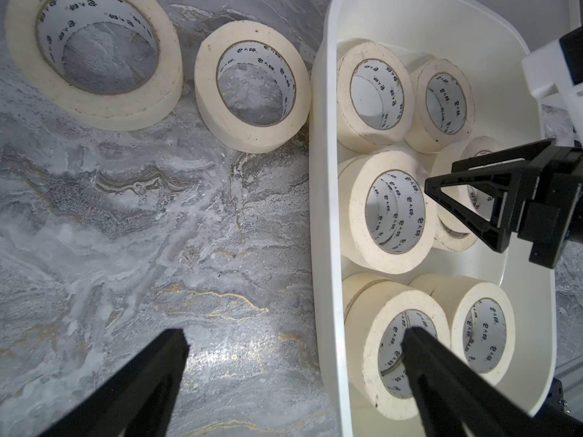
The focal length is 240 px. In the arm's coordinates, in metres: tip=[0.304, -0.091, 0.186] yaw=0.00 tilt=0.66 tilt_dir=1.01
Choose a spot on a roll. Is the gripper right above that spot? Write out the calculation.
Roll: at (245, 41)
Where the gripper would land: (232, 269)
Gap right in the picture ~ 0.005 m
Gap up in the picture ~ 0.209 m
Picture right, in the arm's axes = (cos(yaw), sin(yaw)) = (cos(0.00), sin(0.00)) = (1.000, 0.000)
Picture up, in the arm's axes = (-sin(yaw), cos(yaw)) = (0.000, 1.000)
Move = gap right * picture right + gap up * picture up = 0.005 * (1.000, 0.000) + 0.209 * (0.000, 1.000) = (0.005, 0.209) m
Target = tip + move = (0.304, -0.091) + (0.005, 0.209) = (0.309, 0.118) m
Length of the move = sqrt(0.005**2 + 0.209**2) = 0.209 m
Lined up (within 0.02 m)? 0.209 >= 0.02, so no
